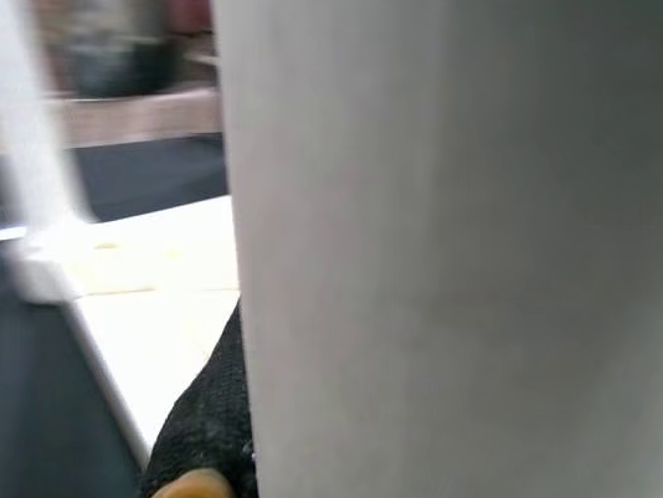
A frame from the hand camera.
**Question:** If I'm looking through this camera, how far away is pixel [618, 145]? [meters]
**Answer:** 0.042 m from the camera.

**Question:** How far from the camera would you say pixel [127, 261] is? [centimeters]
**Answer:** I'd estimate 33.3 cm.

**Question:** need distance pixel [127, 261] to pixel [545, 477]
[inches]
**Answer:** Roughly 12.6 in.

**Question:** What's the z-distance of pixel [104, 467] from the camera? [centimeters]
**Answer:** The depth is 21.4 cm.

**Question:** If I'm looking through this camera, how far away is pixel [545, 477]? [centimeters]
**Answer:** Estimated at 5.6 cm.

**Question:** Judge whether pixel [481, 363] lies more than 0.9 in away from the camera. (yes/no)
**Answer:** Yes.

